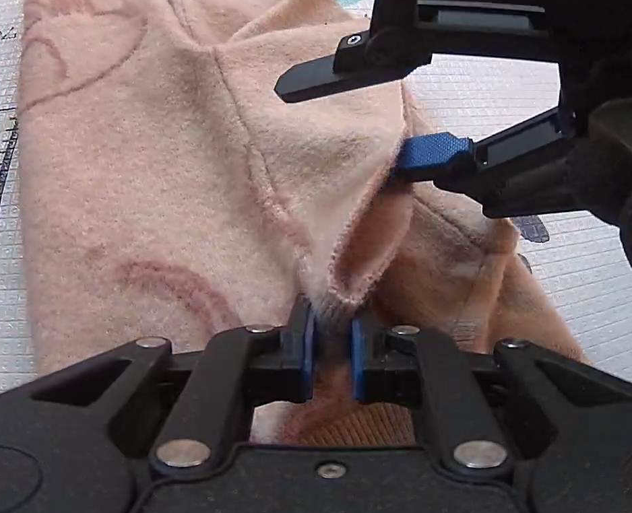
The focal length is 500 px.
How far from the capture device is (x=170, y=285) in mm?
200

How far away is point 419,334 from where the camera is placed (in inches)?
4.21

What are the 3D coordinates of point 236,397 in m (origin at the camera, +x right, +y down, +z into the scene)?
(-0.013, 0.024, 0.080)

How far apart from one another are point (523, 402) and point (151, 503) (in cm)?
6.1

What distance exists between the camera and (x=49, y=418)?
0.065 meters

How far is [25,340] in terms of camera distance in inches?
8.16

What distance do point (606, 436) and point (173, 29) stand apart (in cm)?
29.8

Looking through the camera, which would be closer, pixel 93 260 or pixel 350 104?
pixel 93 260

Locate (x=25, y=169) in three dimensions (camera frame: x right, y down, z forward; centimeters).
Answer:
(-15.1, -4.1, 22.6)

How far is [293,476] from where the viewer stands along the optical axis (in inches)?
2.39

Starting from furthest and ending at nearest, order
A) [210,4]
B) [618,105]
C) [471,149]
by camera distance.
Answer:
[210,4] > [471,149] > [618,105]

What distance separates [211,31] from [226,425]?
282mm

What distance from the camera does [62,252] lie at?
0.201 metres

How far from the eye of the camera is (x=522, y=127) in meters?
0.174

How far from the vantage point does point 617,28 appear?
10.7cm

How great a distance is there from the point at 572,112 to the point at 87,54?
277mm

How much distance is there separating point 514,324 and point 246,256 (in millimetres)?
120

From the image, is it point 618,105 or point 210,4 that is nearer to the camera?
point 618,105

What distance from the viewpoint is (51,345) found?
183 millimetres

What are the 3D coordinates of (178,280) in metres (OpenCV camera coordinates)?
(-0.057, 0.011, 0.202)

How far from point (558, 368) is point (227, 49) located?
23.3cm

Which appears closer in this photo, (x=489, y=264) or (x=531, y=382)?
(x=531, y=382)

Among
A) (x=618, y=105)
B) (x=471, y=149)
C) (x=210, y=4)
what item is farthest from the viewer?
(x=210, y=4)
